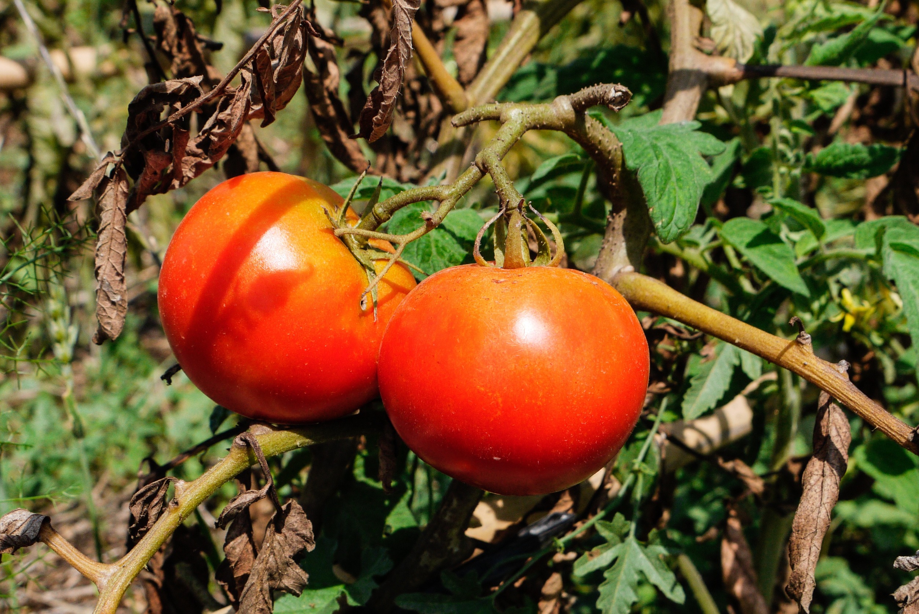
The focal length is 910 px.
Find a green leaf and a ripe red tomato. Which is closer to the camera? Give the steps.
Green leaf: pixel (668, 168), depth ~ 29.2 cm
Ripe red tomato: pixel (515, 375), depth ~ 24.0 cm
Depths: 24.0 < 29.2
Closer to the camera: ripe red tomato
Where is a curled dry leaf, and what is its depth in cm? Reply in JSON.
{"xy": [111, 258], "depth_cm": 27.3}
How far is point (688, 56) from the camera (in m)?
0.389
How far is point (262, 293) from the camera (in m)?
0.258
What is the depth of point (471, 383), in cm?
24.1
